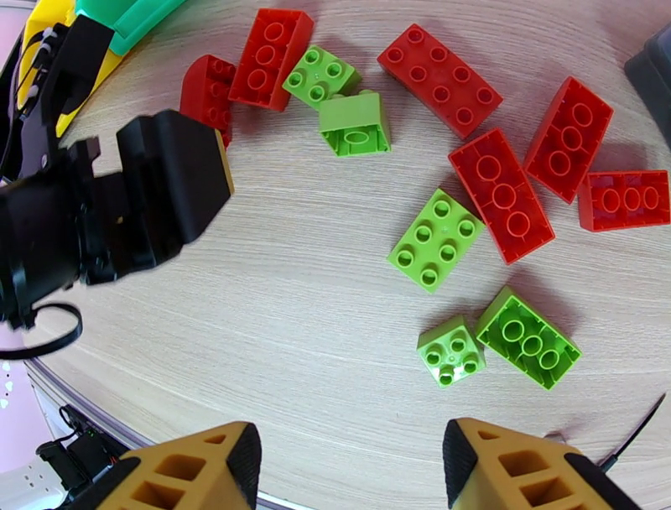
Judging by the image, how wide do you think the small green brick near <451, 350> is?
Around 3.2 cm, I'd say.
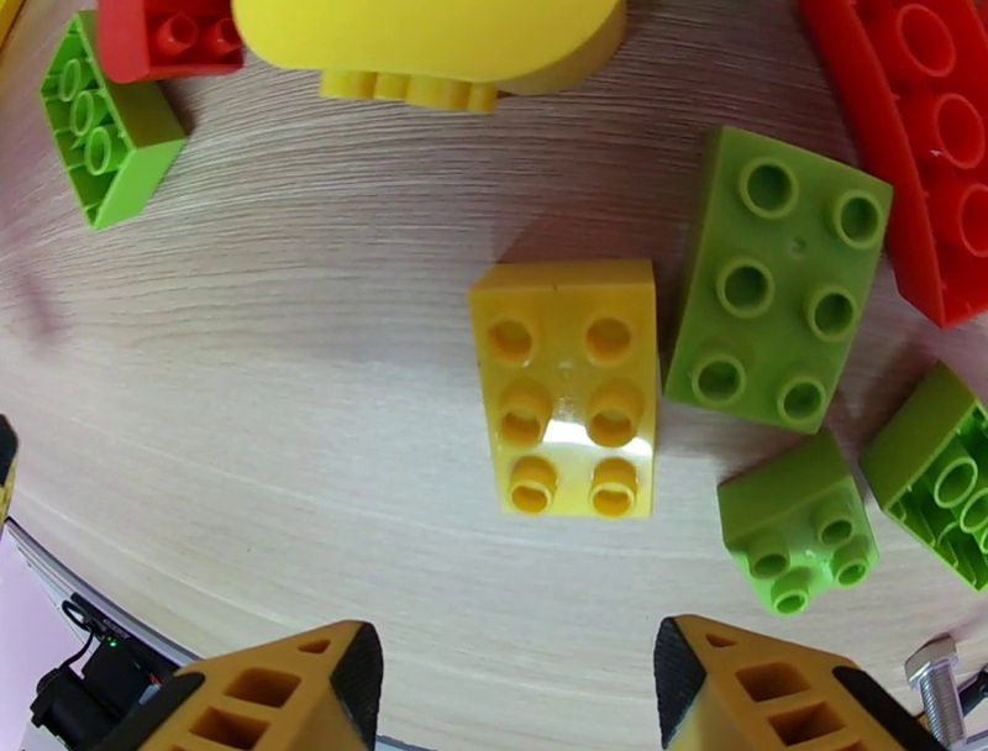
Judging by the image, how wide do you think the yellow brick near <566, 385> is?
Around 3.1 cm, I'd say.
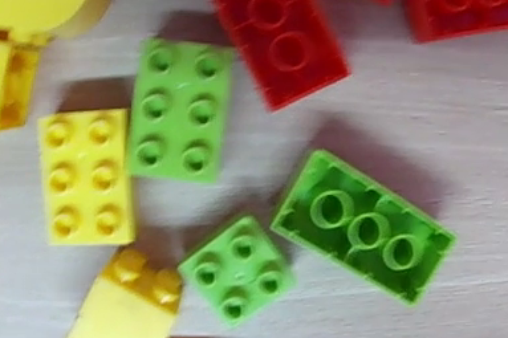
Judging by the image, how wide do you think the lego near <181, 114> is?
Around 3.3 cm, I'd say.
